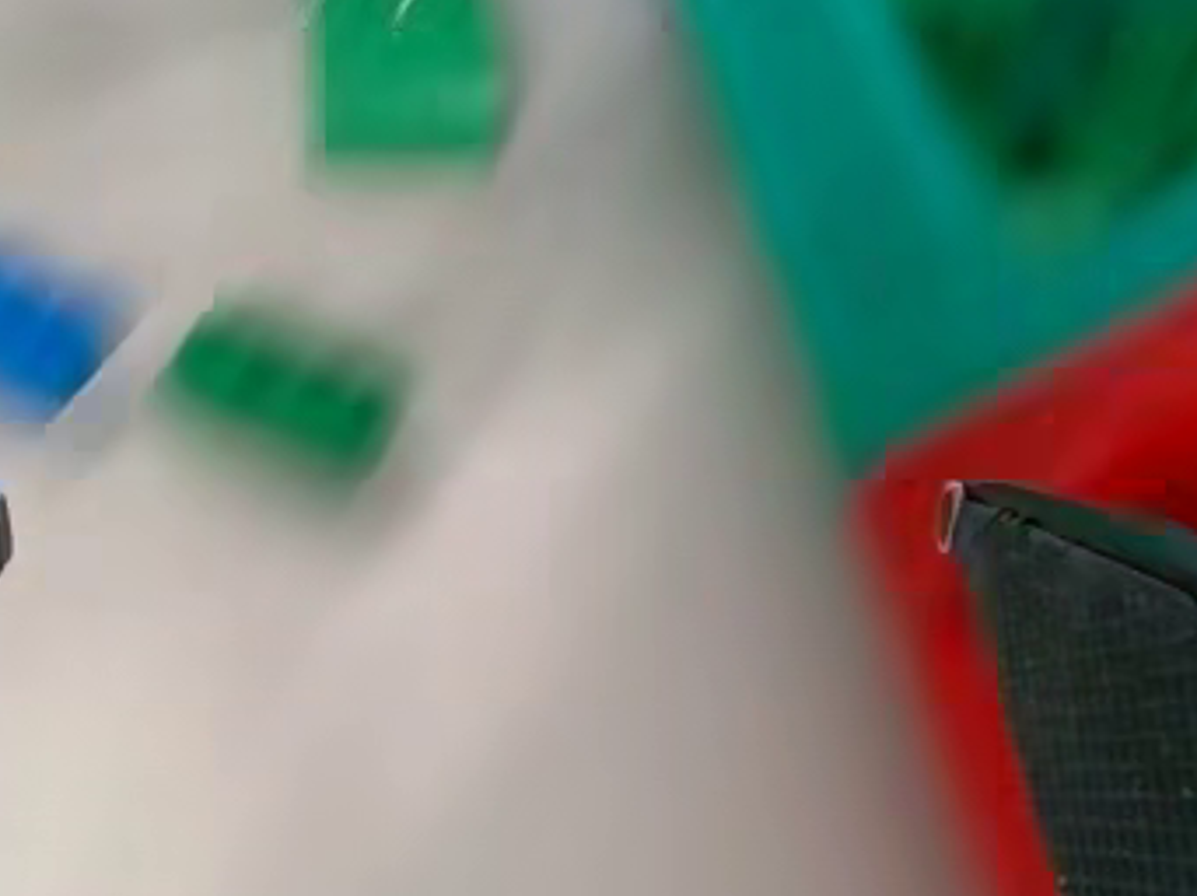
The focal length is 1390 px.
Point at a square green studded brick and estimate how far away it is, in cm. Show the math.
Pixel: (404, 12)
Opposite edges: (309, 28), (498, 28)
Apparent span = 498 - 309 = 189 px
Real span ≈ 3.2 cm
Distance from the camera = focal length * real span / apparent span = 1390 * 3.2 / 189 = 23.5 cm
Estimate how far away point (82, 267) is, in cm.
21.9
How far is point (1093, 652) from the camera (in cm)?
8.4
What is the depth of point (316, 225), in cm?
22.8
